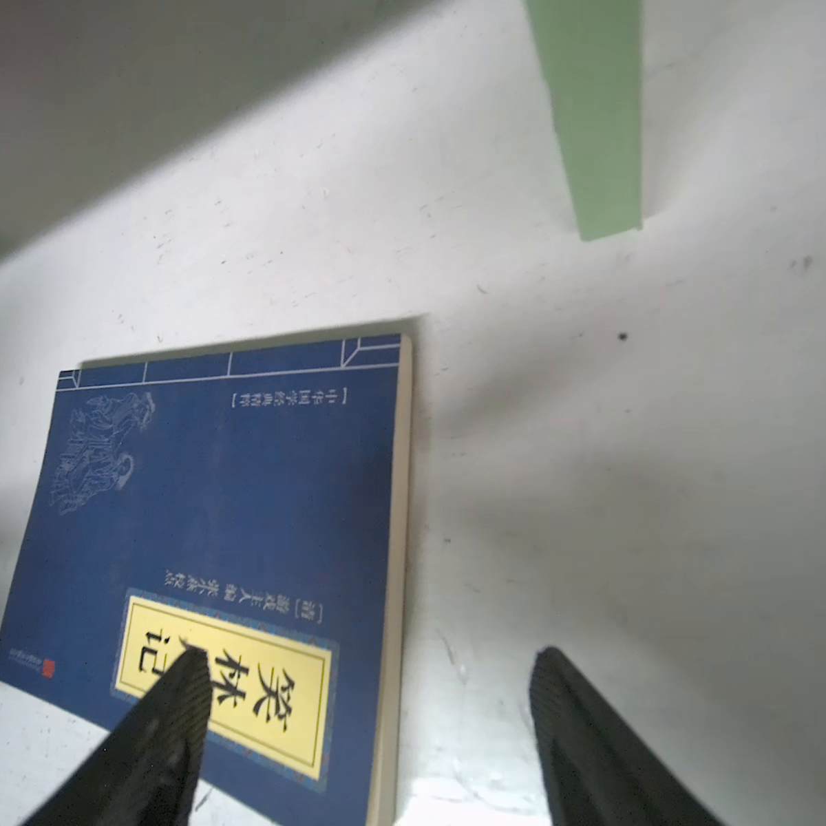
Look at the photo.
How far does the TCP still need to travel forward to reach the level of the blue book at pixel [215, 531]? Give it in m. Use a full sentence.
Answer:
The forward distance from the fingertips along the gripper's pointing direction to the blue book at pixel [215, 531] is 0.064 metres.
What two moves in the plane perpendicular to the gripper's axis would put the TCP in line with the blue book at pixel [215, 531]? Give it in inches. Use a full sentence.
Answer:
To line the gripper up with the blue book at pixel [215, 531] in its own frame, it should move 2.2 inches left and 0.8 inches down.
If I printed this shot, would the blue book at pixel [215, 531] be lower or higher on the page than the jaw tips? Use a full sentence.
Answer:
The blue book at pixel [215, 531] is higher in the shot.
